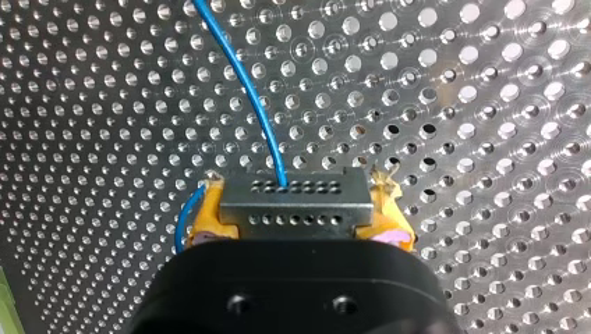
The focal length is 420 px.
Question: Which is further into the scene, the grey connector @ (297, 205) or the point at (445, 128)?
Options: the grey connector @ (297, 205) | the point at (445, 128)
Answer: the point at (445, 128)

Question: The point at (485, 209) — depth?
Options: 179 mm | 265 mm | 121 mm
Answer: 265 mm

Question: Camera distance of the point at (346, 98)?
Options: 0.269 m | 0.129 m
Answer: 0.269 m

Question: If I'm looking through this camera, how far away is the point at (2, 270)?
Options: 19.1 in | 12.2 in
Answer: 19.1 in

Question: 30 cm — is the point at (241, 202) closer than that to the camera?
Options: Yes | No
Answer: Yes

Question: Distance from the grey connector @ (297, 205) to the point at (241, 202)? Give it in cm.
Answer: 1.6 cm

